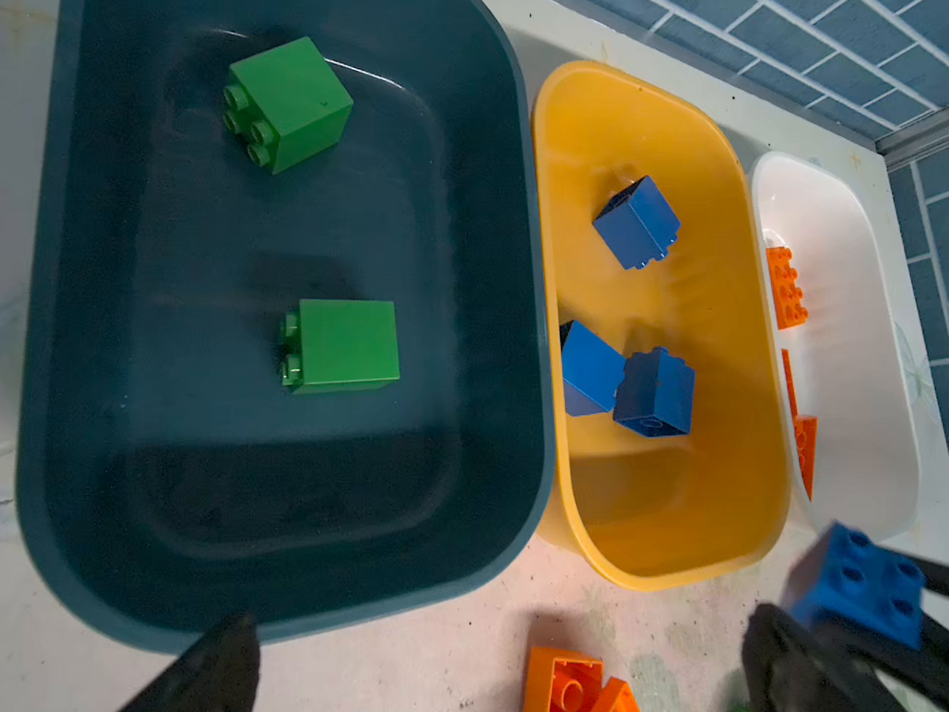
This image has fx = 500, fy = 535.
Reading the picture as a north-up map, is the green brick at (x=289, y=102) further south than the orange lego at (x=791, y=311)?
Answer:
no
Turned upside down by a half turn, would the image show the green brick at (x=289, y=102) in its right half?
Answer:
yes
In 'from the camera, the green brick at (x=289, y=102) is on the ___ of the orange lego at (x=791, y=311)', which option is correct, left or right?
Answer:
left
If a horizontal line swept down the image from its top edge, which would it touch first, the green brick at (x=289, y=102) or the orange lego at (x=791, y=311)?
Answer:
the green brick
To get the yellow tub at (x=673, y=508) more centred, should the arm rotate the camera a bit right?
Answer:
yes
